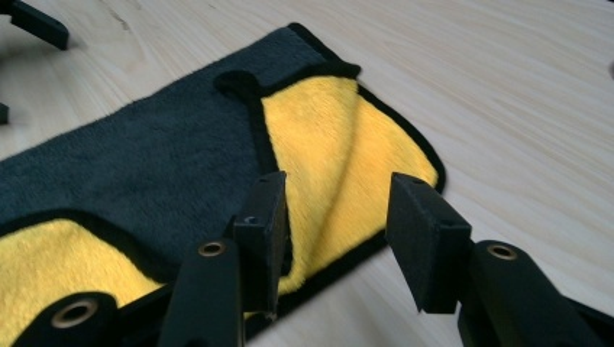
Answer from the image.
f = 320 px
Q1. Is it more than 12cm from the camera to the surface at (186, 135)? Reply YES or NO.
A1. YES

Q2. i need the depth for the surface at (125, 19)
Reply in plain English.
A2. Roughly 31cm.

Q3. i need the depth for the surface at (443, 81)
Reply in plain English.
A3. Somewhere near 23cm.

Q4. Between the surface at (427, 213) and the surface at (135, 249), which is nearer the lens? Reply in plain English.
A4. The surface at (427, 213) is in front.

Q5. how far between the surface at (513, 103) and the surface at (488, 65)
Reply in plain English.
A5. Somewhere around 4cm.

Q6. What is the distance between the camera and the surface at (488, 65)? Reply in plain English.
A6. 24cm.

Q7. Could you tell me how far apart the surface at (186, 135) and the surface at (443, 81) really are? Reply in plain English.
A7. ~19cm

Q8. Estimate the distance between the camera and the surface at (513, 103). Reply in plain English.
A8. 21cm.

